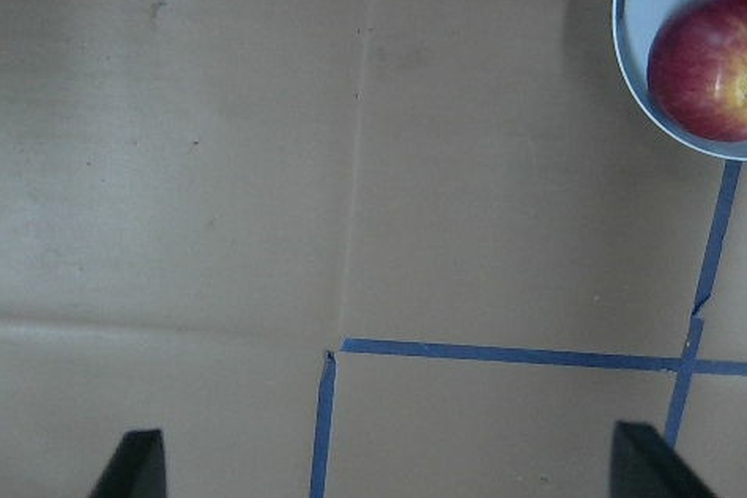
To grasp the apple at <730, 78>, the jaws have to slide right.
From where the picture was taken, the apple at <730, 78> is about 36.3 cm away.
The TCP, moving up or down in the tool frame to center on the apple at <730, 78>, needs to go 8.8 cm up.
